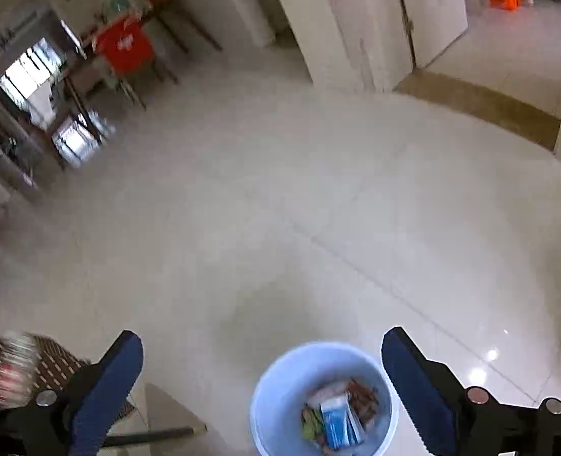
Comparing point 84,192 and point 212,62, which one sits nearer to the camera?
point 84,192

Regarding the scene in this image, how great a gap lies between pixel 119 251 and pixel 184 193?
0.43 m

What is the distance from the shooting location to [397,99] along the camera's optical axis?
4.438 ft

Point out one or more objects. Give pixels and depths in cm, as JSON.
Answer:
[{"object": "blue-and-white packet", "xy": [339, 425], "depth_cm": 59.3}]

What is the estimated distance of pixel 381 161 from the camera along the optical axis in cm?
114.5

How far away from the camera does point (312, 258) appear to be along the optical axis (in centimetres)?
99.6

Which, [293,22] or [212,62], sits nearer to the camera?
[293,22]

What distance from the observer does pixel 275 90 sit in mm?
1781

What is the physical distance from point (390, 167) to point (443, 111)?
1.475 ft

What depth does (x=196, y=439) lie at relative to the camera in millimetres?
741

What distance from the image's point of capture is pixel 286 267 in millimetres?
1009

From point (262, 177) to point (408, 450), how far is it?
1129 mm

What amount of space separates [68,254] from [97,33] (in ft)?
11.35

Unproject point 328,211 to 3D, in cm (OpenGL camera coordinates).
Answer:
(16.7, 5.9, -109.0)

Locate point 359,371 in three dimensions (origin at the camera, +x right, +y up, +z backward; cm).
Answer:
(18.5, -32.3, -64.4)

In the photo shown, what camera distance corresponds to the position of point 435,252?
2.817 ft

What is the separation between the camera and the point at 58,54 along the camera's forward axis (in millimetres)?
3262

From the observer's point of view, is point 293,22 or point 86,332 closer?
point 86,332
